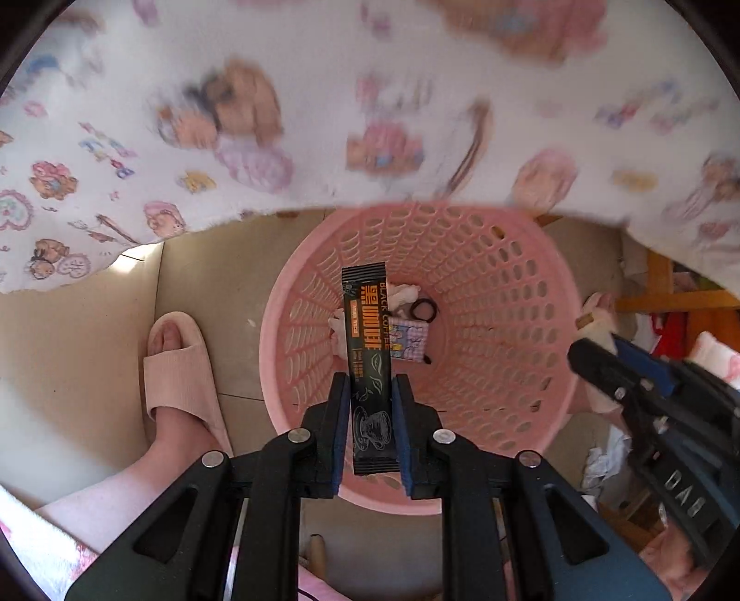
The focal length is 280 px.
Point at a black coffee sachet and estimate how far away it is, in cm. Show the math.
Pixel: (363, 282)
Edges: (349, 370), (390, 367)
Size in the image = √((390 - 349)² + (370 - 367)²) = 41 px
Actual size ≈ 1.8 cm
Distance from the camera = focal length · actual size / size in the image = 280 · 1.8 / 41 = 12.3 cm
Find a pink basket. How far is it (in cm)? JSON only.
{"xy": [499, 383], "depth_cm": 26.9}
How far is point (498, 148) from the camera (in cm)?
6.9
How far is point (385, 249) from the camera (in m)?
0.273
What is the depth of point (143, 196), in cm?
8.7
